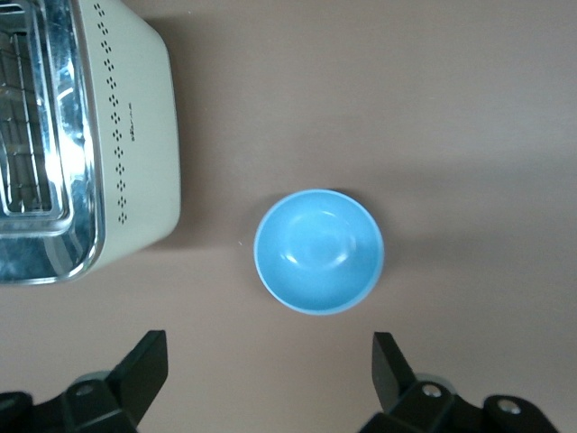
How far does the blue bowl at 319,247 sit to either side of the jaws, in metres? right by 0.042
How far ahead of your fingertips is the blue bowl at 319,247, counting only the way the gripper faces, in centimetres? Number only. 24.0
